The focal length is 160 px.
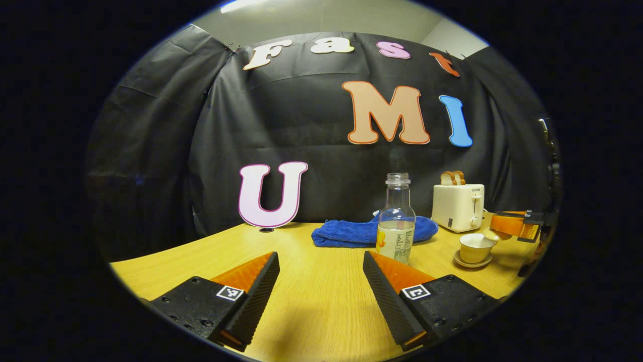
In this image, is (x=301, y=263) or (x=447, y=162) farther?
(x=447, y=162)

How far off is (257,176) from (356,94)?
58.3 cm

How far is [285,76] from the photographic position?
650 mm

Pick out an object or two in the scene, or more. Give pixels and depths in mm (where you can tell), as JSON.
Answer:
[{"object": "blue towel", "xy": [372, 231], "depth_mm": 378}, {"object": "cream teacup", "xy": [475, 246]}, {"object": "clear water bottle", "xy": [396, 226]}, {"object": "wooden table", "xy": [311, 322]}]

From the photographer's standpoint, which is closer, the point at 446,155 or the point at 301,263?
the point at 301,263

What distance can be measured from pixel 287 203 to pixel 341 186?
0.222 metres

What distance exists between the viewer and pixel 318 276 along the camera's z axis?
23.5 cm

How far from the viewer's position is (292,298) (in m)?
0.171

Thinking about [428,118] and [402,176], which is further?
[428,118]

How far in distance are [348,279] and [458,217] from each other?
40.7cm

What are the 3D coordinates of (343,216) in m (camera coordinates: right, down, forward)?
(0.088, 0.159, 0.622)

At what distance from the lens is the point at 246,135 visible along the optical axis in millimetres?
678

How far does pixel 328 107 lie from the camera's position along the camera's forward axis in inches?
24.56

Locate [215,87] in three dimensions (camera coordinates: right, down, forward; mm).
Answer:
(-616, -615, 629)

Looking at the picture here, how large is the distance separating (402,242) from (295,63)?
0.974 meters

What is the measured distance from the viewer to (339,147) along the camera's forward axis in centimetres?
61.9

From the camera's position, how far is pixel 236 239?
41.5 centimetres

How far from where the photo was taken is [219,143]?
660 millimetres
